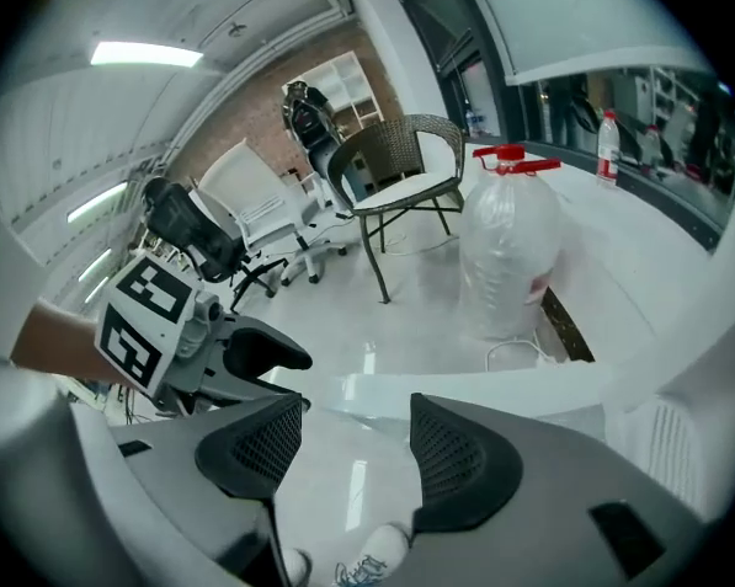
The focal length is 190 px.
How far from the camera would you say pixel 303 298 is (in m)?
1.13

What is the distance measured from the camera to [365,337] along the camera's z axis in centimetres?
74.9

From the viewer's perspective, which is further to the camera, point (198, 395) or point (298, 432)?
point (198, 395)

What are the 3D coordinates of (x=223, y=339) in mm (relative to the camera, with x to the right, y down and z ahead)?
(-139, 43, 150)

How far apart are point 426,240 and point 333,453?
1.12m

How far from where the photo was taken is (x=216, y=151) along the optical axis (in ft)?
7.30

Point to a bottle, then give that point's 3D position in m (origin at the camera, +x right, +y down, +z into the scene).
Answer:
(509, 263), at (0.317, -0.069, 0.363)

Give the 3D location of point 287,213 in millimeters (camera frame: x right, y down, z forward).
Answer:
(-436, -444, 940)

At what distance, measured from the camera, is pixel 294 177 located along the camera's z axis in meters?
2.56

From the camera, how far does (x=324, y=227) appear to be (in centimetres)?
195.0

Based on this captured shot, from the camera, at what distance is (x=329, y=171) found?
699 mm

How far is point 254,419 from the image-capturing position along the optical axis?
6.0 centimetres

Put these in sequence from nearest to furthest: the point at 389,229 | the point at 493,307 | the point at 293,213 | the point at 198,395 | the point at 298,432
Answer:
the point at 298,432
the point at 198,395
the point at 493,307
the point at 293,213
the point at 389,229

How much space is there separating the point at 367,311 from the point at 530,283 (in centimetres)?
62.8

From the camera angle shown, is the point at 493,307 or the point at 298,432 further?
the point at 493,307

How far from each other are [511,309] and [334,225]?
5.886 feet

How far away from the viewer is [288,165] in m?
2.53

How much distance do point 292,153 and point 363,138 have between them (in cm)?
248.7
